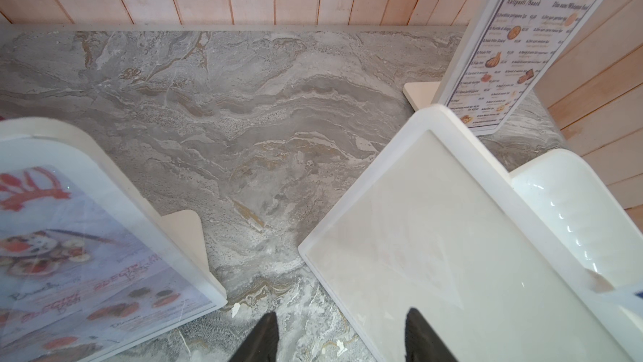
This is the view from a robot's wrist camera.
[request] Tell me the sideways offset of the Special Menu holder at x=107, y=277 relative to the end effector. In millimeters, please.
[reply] left: 129
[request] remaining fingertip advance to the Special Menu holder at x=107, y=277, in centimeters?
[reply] 3.5
